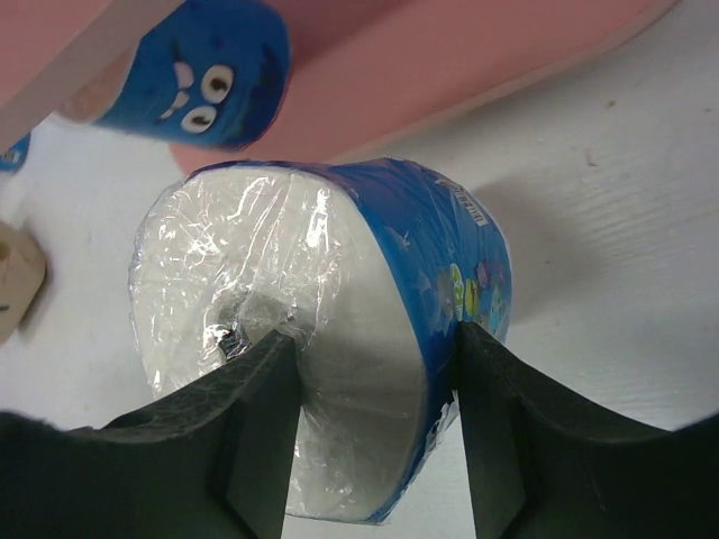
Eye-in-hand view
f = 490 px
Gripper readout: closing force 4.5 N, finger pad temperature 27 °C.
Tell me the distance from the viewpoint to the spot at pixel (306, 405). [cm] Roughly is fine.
14
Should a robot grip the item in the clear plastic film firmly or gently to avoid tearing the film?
Gently
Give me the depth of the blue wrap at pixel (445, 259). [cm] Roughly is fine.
14
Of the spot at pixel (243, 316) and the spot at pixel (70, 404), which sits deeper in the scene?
spot at pixel (70, 404)
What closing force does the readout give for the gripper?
4.5 N
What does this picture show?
Two black gripper fingers are at a plastic-wrapped white and blue roll above a pale surface, with a pink object and a blue item with a cartoon face behind it.
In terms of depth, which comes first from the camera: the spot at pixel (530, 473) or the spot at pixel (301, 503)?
spot at pixel (530, 473)
